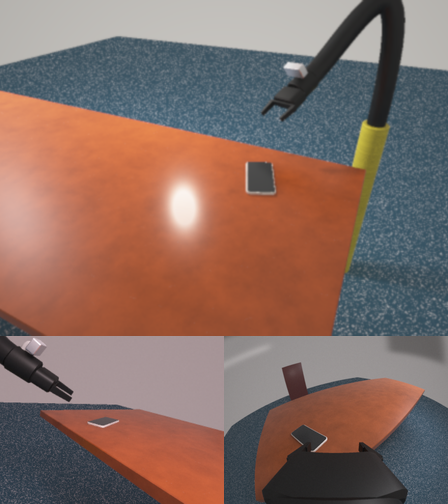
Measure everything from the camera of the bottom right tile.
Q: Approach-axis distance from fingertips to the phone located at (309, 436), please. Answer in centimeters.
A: The phone located at (309, 436): 16.7 centimeters.
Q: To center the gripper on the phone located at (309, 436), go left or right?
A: Looks like left.
